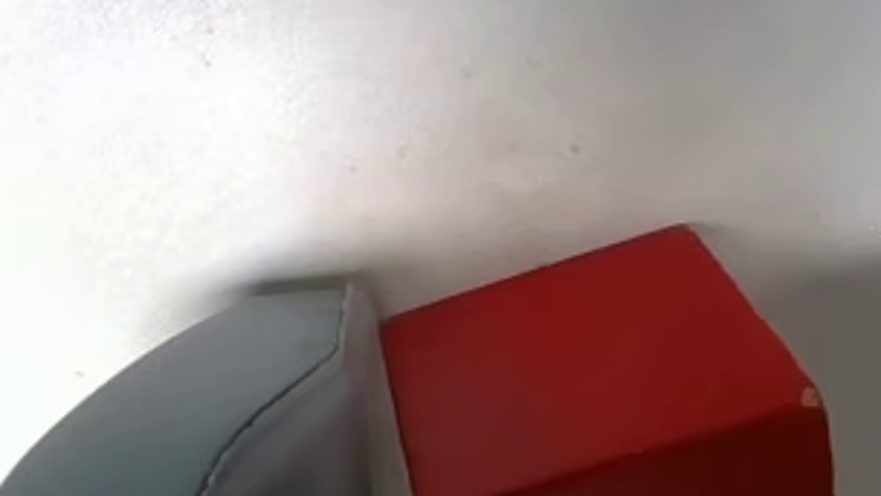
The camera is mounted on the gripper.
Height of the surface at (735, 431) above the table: 4.1 centimeters
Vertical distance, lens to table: 12.4 centimeters
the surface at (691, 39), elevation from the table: 0.0 centimeters
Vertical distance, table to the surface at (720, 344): 2.8 centimeters
